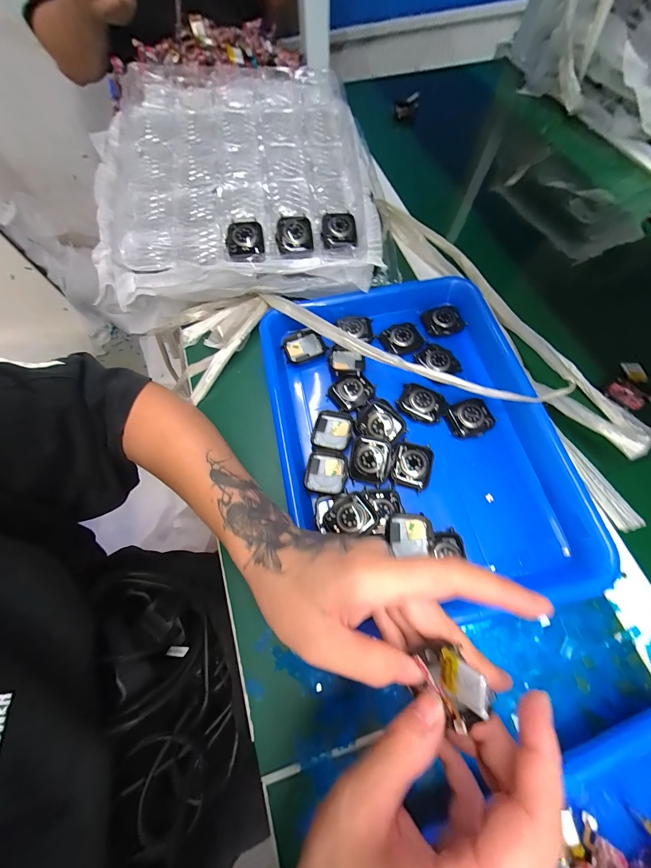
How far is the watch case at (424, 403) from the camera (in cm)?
31.0
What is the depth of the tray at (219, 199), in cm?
38.0
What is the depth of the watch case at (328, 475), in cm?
28.8
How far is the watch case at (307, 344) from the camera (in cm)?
34.3
